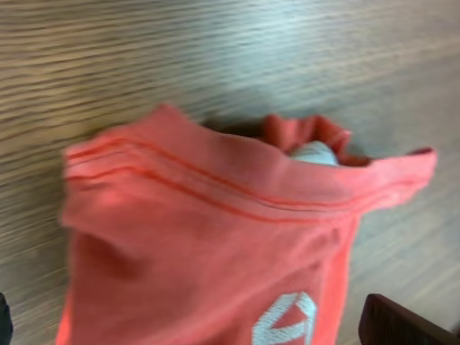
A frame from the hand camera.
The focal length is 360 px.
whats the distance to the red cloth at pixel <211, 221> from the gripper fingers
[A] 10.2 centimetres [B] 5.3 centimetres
[B]
